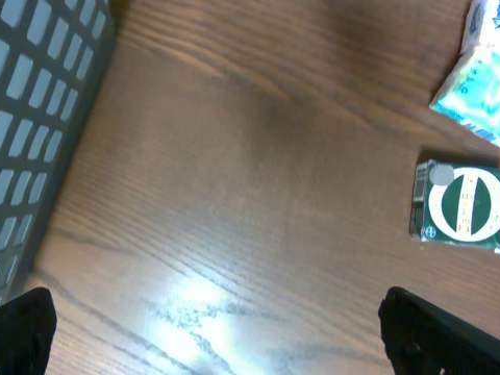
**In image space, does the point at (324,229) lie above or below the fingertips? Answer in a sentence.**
In the picture, the point at (324,229) is above the fingertips.

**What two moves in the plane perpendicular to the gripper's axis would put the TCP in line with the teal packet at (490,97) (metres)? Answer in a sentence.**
In the end effector's frame, pointing the fingers straight at the teal packet at (490,97) calls for a shift of 0.211 metres to the right and 0.022 metres up.

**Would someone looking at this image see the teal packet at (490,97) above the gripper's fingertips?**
Yes.

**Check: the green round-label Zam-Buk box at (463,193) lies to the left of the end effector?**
No.

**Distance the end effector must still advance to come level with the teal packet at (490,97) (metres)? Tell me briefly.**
Approximately 0.189 metres.

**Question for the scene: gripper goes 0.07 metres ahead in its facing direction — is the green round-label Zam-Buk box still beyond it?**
Yes.

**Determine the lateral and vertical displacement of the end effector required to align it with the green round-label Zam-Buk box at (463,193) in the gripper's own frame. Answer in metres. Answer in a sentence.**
Go 0.192 metres to the right and 0.044 metres down.

